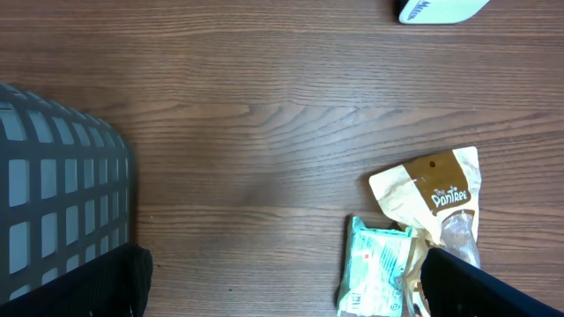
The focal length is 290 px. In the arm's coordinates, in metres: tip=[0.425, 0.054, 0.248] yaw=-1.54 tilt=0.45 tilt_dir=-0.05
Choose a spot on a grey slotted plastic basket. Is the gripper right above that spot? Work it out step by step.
Grey slotted plastic basket: at (67, 159)
Where the gripper would land: (273, 185)
Gap right in the picture: about -0.144 m
Gap up in the picture: about 0.031 m
Picture right, in the arm's axes = (cos(yaw), sin(yaw)) = (cos(-1.54), sin(-1.54)) = (0.031, -1.000)
Picture up, in the arm's axes = (-sin(yaw), cos(yaw)) = (1.000, 0.031)
Move = gap right * picture right + gap up * picture up = -0.144 * (0.031, -1.000) + 0.031 * (1.000, 0.031) = (0.027, 0.145) m
Goal = tip + move = (0.425, 0.054) + (0.027, 0.145) = (0.452, 0.199) m
Length of the move = sqrt(0.027^2 + 0.145^2) = 0.147 m
Lined up (within 0.02 m)? 0.147 >= 0.02, so no
